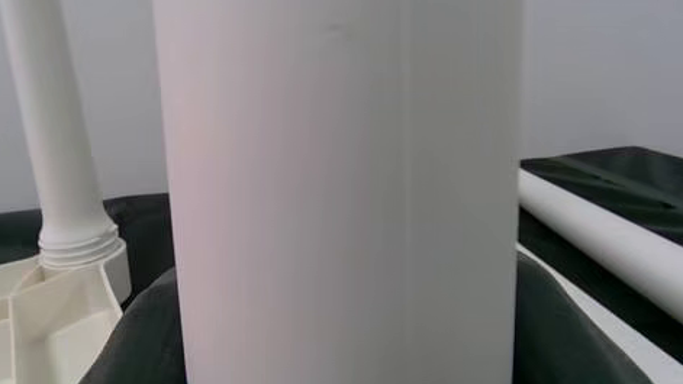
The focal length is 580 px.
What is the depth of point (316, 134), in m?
0.054
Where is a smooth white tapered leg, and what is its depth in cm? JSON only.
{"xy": [337, 15], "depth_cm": 5.2}
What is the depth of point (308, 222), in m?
0.054
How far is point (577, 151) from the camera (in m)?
0.617
